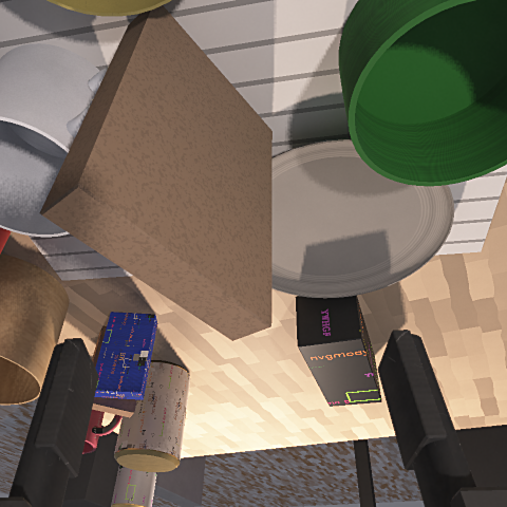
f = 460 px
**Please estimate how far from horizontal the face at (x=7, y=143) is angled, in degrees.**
about 89°

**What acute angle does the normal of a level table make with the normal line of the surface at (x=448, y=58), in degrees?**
about 0°

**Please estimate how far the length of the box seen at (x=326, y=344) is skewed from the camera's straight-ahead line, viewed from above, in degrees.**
about 20°

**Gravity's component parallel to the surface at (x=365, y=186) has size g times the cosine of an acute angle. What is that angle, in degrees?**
about 90°

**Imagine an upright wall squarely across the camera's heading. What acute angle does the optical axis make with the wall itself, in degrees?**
about 49°

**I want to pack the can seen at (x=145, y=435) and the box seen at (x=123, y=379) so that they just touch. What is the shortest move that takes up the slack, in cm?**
about 8 cm

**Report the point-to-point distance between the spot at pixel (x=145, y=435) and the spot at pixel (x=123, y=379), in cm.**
about 10 cm

